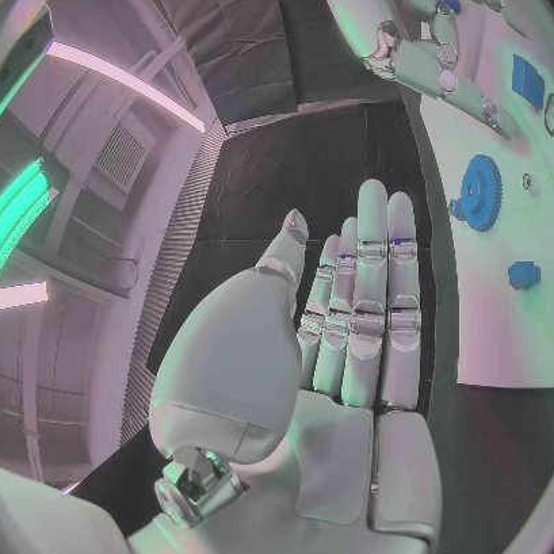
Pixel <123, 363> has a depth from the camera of 1250 mm.
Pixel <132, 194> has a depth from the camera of 1665 mm.
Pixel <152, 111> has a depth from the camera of 1638 mm.
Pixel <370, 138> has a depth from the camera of 795 mm.
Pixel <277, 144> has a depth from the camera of 1091 mm.
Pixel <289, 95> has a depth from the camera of 1043 mm.
